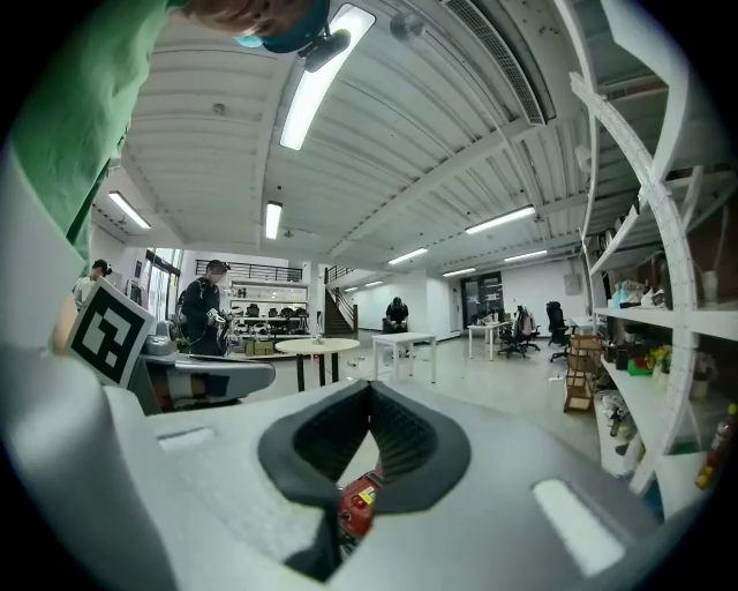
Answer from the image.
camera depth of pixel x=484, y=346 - 4.53 m.
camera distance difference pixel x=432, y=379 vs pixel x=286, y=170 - 0.62 m.
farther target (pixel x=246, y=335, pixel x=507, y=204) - Pixel x=246, y=335.
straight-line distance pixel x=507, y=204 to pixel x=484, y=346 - 3.94 m.
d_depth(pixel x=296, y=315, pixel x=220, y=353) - 1.46 m.
